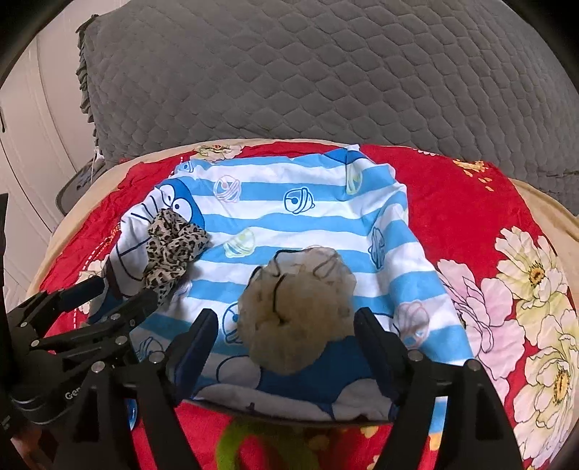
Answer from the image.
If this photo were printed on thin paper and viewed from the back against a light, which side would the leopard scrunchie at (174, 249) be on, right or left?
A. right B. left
A.
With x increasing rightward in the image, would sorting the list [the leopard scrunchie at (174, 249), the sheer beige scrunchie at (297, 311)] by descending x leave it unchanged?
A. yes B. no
B.
